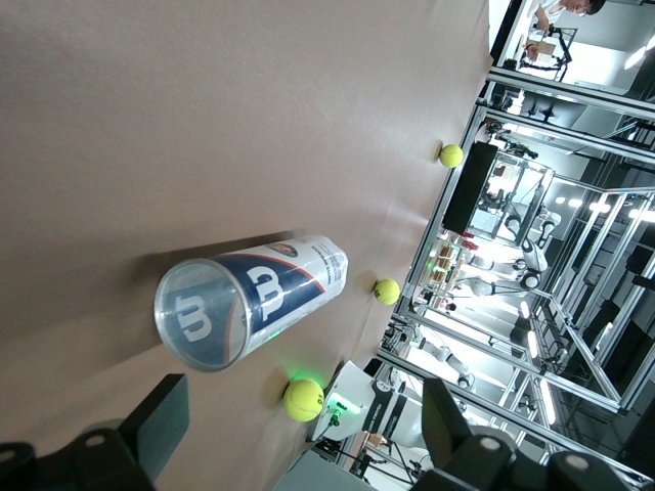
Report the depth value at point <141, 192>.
22.4 centimeters or so.
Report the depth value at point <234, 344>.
27.5 centimeters or so.
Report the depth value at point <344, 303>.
79.8 centimeters or so.
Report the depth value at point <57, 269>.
19.4 centimeters or so.
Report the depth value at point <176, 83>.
21.7 centimeters or so.
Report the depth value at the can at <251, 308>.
25.9 centimeters or so.
